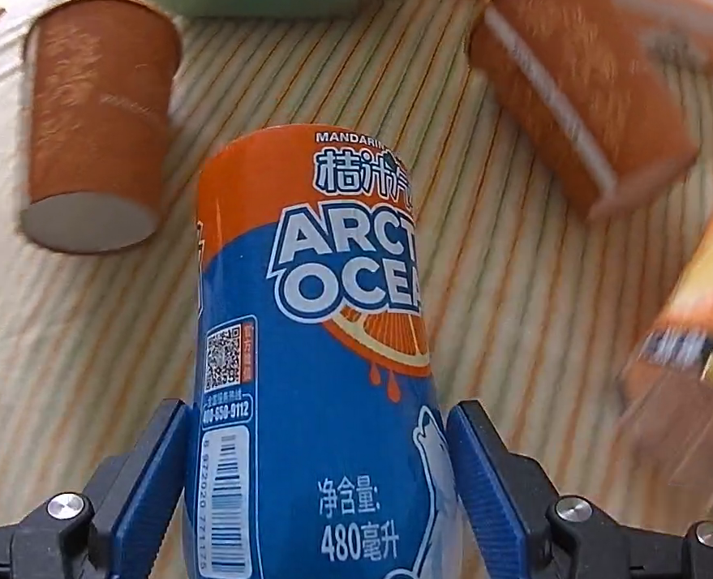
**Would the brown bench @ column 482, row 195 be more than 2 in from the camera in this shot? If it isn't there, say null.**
null

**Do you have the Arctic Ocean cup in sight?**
Yes.

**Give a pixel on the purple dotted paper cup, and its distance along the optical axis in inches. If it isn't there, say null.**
null

